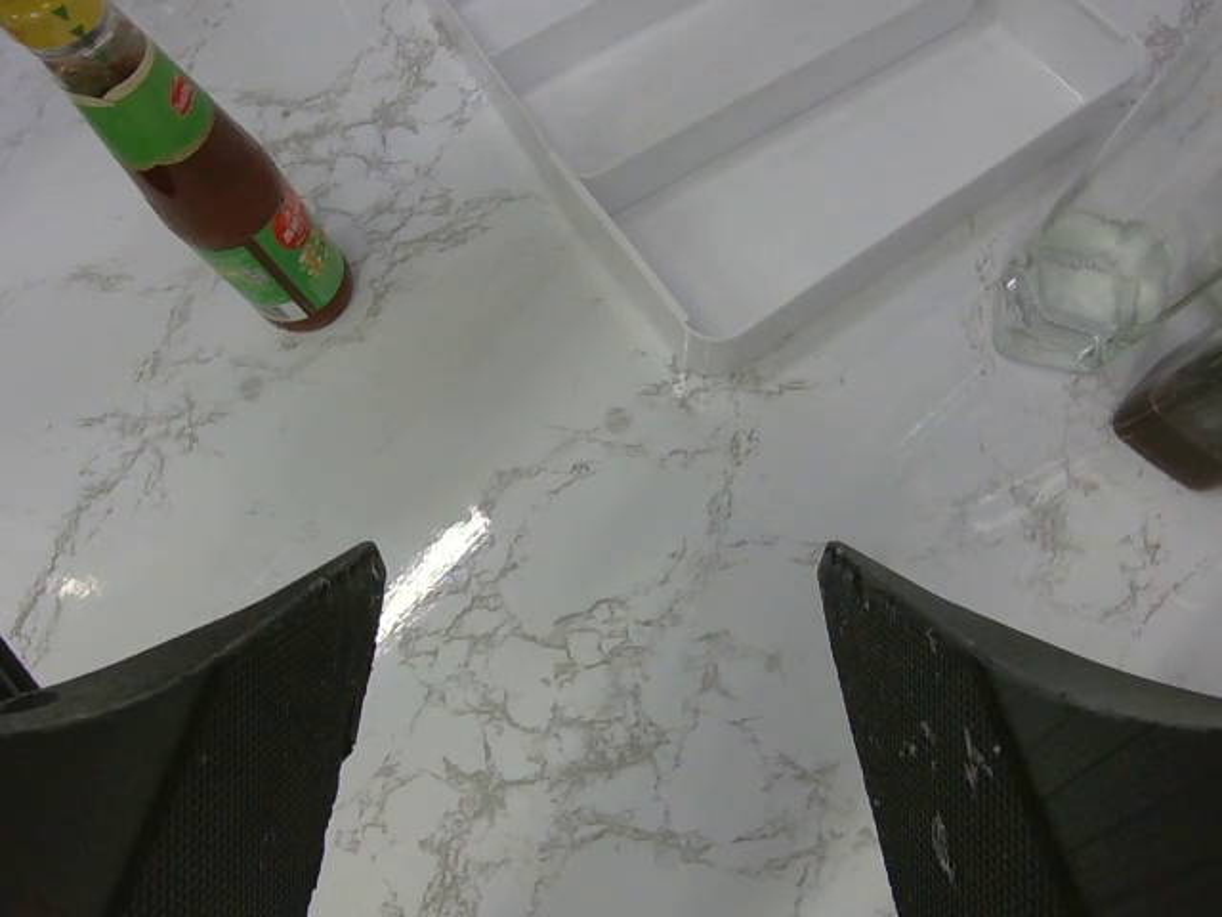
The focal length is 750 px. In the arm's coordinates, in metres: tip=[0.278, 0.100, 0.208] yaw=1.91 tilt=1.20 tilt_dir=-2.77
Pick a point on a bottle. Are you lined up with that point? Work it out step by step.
Bottle: at (214, 186)
Where the gripper would land if lowered straight down: (633, 649)
Offset right in the picture ≈ -0.161 m
Offset up in the picture ≈ 0.171 m
Picture right, in the arm's axes = (cos(yaw), sin(yaw)) = (cos(1.91), sin(1.91)) = (-0.333, 0.943)
Picture up, in the arm's axes = (-sin(yaw), cos(yaw)) = (-0.943, -0.333)
Move = offset right * picture right + offset up * picture up = -0.161 * (-0.333, 0.943) + 0.171 * (-0.943, -0.333) = (-0.108, -0.209) m
New position = tip + move = (0.278, 0.100) + (-0.108, -0.209) = (0.170, -0.109) m
Distance to move = sqrt((-0.108)^2 + (-0.209)^2) = 0.235 m
Lined up (within 0.02 m)? 0.235 >= 0.02, so no
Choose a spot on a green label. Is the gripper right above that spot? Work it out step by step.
Green label: at (155, 119)
Where the gripper would land if lowered straight down: (633, 649)
Offset right in the picture ≈ -0.164 m
Offset up in the picture ≈ 0.173 m
Picture right, in the arm's axes = (cos(yaw), sin(yaw)) = (cos(1.91), sin(1.91)) = (-0.333, 0.943)
Picture up, in the arm's axes = (-sin(yaw), cos(yaw)) = (-0.943, -0.333)
Move = offset right * picture right + offset up * picture up = -0.164 * (-0.333, 0.943) + 0.173 * (-0.943, -0.333) = (-0.109, -0.212) m
New position = tip + move = (0.278, 0.100) + (-0.109, -0.212) = (0.169, -0.112) m
Distance to move = sqrt((-0.109)^2 + (-0.212)^2) = 0.238 m
Lined up (within 0.02 m)? 0.238 >= 0.02, so no
